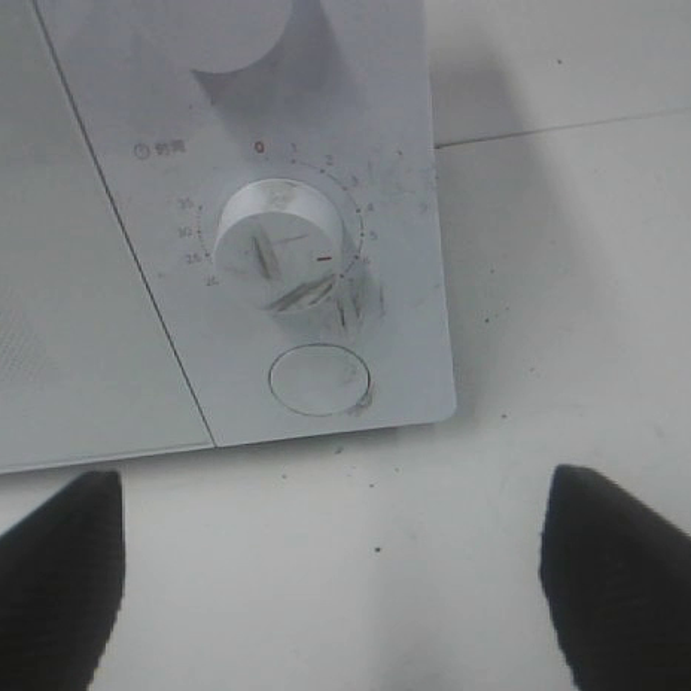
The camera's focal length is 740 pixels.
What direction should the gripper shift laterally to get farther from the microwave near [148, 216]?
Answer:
Right.
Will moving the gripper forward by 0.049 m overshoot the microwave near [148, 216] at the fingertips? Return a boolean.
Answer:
False
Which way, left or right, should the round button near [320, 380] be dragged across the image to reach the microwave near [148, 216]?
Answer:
Left.
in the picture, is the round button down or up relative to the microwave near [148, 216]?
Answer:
Down.
